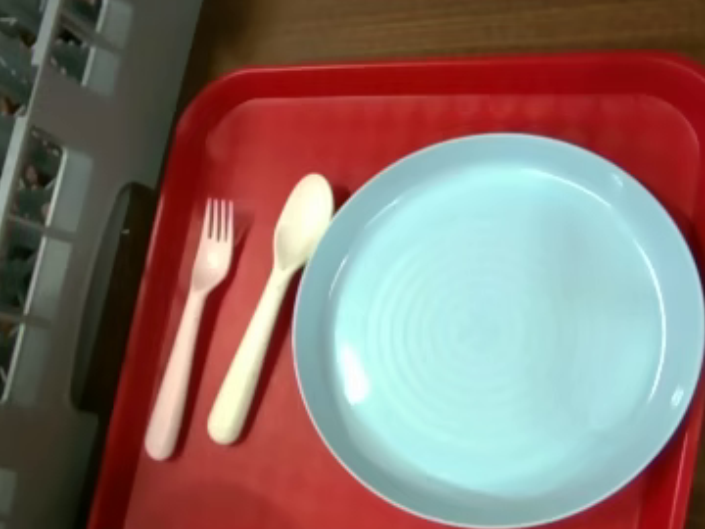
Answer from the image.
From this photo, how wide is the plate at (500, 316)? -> Around 18.4 cm across.
